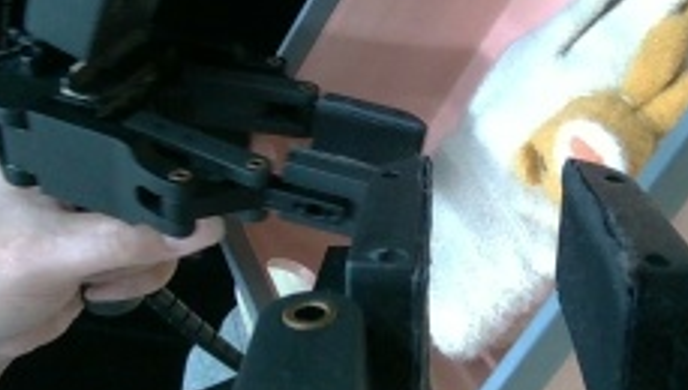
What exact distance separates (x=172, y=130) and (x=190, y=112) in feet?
0.142

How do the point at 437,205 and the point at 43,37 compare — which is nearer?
the point at 43,37

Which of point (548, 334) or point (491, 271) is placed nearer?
point (548, 334)

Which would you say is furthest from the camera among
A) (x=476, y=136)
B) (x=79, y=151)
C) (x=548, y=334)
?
(x=476, y=136)

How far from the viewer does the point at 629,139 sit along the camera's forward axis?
183 mm

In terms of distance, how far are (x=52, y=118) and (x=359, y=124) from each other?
96 mm

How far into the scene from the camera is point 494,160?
0.744 feet

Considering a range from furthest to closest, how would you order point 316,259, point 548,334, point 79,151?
point 316,259, point 79,151, point 548,334

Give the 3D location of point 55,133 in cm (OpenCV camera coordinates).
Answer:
(-8.3, -1.8, 20.2)

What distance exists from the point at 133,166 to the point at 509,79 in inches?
5.03

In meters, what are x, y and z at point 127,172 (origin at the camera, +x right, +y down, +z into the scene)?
(-0.060, -0.007, 0.195)

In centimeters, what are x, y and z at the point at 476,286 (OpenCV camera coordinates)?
(4.6, 3.1, 22.2)

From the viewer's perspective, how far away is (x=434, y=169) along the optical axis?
25.6 centimetres

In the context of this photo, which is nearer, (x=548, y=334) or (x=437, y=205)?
(x=548, y=334)

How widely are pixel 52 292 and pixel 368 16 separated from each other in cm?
16.7

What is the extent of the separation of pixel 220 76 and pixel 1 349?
0.140 m

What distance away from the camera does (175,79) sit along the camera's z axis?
24.3cm

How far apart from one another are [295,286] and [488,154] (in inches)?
4.15

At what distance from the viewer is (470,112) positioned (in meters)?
0.244

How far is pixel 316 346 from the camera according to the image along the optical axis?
67mm

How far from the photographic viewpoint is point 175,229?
19.6 cm

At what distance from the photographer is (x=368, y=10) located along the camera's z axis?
289 millimetres

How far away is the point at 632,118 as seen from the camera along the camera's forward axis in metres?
0.187
